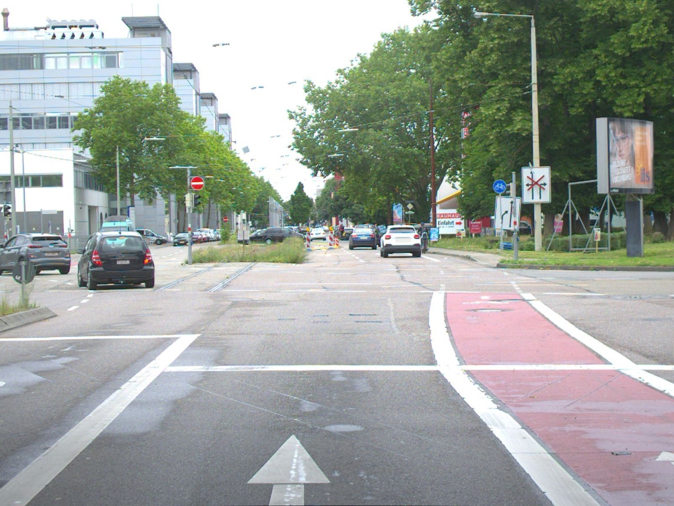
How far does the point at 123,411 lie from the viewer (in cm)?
1234

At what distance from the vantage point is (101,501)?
832 centimetres

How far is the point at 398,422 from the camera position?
11543 millimetres

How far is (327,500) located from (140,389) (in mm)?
5989

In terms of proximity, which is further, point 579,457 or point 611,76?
point 611,76

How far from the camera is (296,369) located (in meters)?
15.8

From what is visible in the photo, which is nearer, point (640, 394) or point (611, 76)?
point (640, 394)

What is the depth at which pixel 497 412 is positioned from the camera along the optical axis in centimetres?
1216

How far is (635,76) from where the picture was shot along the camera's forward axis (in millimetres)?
78542

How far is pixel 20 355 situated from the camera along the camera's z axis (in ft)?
60.0

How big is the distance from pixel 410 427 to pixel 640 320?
507 inches

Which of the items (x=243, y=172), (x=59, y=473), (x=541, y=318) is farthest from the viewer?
(x=243, y=172)

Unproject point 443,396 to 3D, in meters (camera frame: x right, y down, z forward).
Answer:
(0.98, 1.31, 13.28)

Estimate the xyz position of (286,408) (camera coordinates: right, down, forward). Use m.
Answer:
(-0.44, 1.33, 12.43)

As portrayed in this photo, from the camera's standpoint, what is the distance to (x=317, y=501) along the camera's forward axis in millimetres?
8300

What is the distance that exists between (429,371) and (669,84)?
65423 millimetres

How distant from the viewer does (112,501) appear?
27.4 ft

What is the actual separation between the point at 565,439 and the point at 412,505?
2709mm

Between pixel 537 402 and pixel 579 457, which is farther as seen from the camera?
pixel 537 402

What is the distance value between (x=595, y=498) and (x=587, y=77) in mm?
73289

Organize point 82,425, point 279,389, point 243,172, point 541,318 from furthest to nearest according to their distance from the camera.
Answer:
1. point 243,172
2. point 541,318
3. point 279,389
4. point 82,425

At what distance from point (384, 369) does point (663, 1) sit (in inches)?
2623

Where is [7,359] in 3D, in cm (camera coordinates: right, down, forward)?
(-399, 129, 1747)
